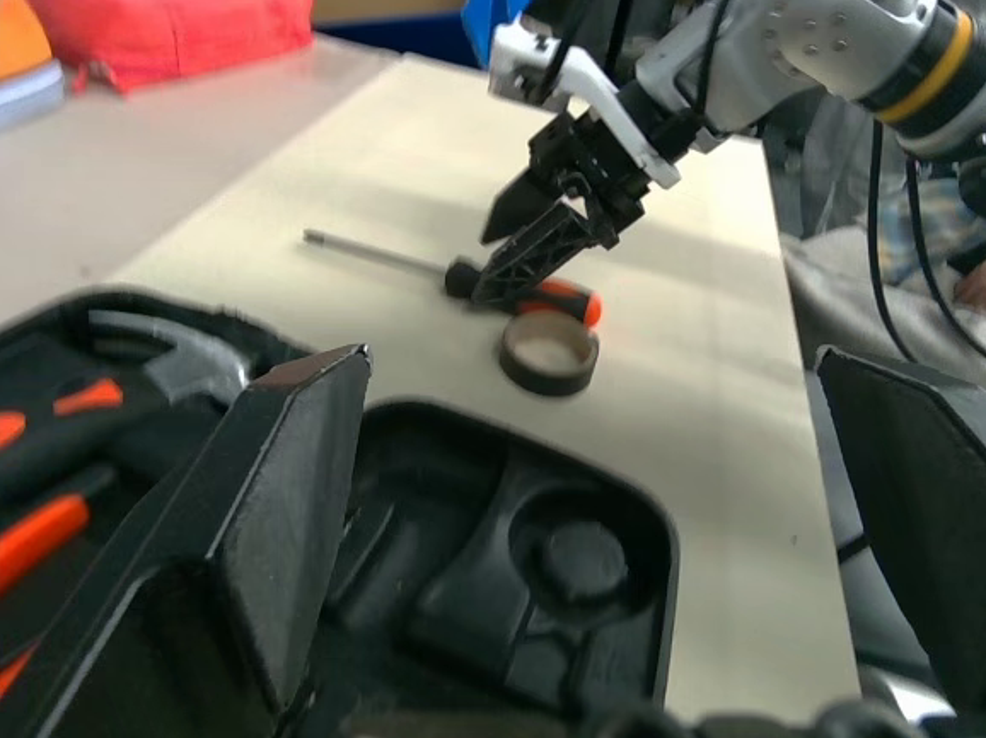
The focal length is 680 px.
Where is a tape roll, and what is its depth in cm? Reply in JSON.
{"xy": [548, 351], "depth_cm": 36.2}
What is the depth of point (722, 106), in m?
0.327
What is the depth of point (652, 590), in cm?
24.4
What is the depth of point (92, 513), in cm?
22.3
